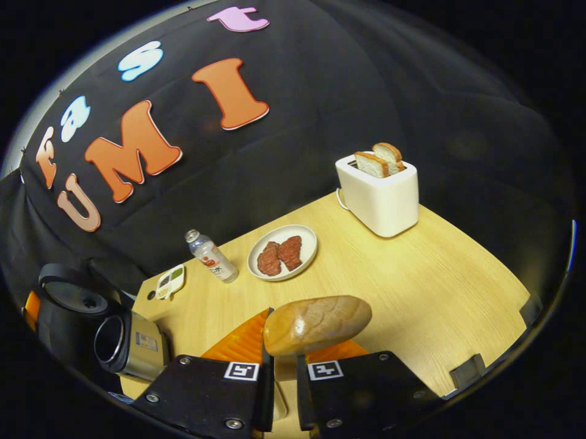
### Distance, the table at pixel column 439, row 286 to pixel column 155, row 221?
~88.7 cm

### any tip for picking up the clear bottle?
Grip gently around the body, keep upright

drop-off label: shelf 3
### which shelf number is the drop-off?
Shelf 3

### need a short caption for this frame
Robot gripper over a breakfast-style tabletop setup

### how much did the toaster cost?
Can't tell the toaster's price from a photo.

